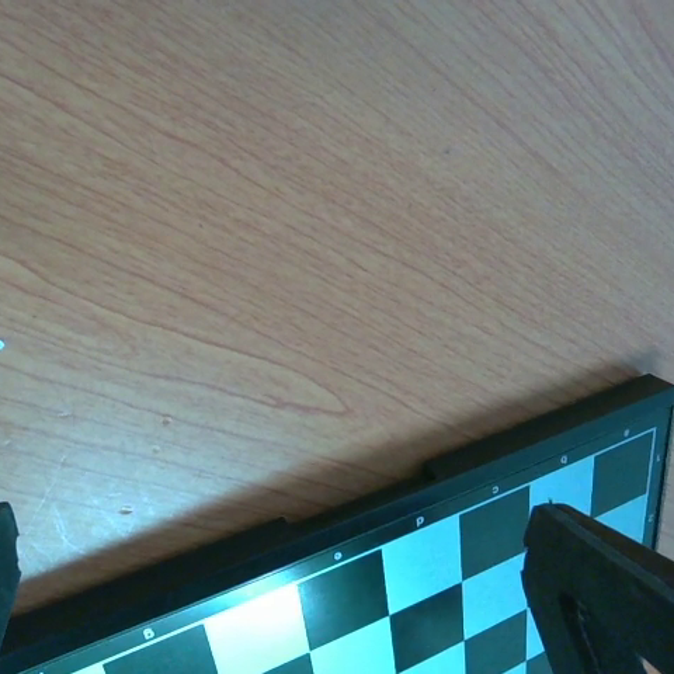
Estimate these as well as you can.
Q: The board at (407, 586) - right of the hand or not?
A: yes
Q: Find the gripper-frame vertical offset from the pointing axis to the board. [cm] Just the number. Count up as positive.
A: -9.1
Q: In this picture, how far from the camera is the board? [cm] Just the number.
A: 19.5
